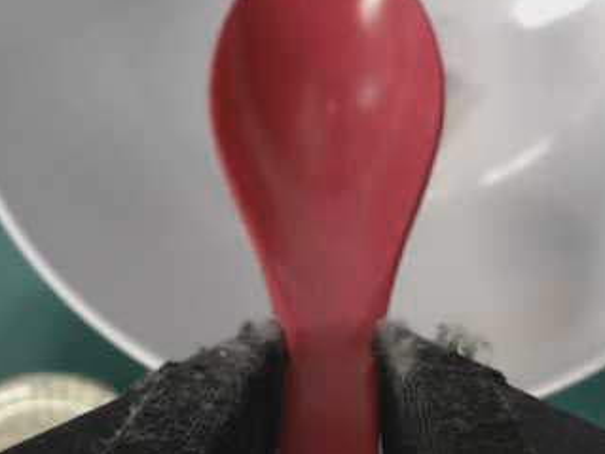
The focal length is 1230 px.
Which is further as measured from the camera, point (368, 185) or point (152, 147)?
point (152, 147)

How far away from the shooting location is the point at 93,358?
0.977 feet

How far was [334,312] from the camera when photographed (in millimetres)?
167

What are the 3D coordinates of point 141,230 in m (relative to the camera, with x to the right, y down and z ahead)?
(-0.032, 0.001, 0.246)

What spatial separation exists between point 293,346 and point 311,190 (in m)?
0.03

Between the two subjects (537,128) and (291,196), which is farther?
(537,128)

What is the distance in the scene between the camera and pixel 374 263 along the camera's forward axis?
6.77 inches

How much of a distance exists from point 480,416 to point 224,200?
0.16 metres

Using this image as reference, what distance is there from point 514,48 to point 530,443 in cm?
17.2

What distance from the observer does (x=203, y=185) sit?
0.26m

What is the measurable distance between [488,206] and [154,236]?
0.07 metres

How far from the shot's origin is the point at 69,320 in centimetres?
30.0

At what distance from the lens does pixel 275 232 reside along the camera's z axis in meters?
0.17

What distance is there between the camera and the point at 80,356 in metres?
0.30

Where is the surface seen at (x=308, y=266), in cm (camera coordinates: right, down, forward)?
(0.1, 0.6, 17.2)

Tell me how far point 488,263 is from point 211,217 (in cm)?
5.8

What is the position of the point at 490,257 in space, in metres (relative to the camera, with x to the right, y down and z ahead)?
(0.038, 0.006, 0.251)

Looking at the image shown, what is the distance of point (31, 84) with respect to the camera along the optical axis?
24.0cm

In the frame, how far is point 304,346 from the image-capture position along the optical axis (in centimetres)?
16.5

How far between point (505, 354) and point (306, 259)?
68mm

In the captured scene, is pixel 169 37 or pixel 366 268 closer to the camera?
pixel 366 268
